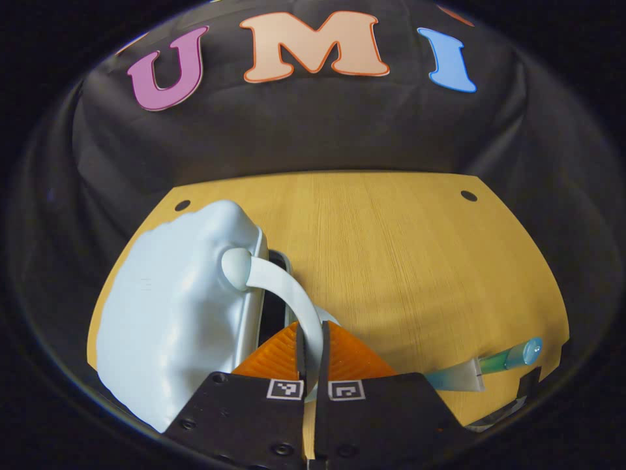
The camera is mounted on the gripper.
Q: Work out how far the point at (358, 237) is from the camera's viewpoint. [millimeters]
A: Around 409 mm
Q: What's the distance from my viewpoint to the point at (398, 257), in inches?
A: Around 14.3 in
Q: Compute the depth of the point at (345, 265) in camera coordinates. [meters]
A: Around 0.363 m
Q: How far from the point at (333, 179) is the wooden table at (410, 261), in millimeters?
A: Around 346 mm
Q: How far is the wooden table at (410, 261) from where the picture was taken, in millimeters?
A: Around 354 mm
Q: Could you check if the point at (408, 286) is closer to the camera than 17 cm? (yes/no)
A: No
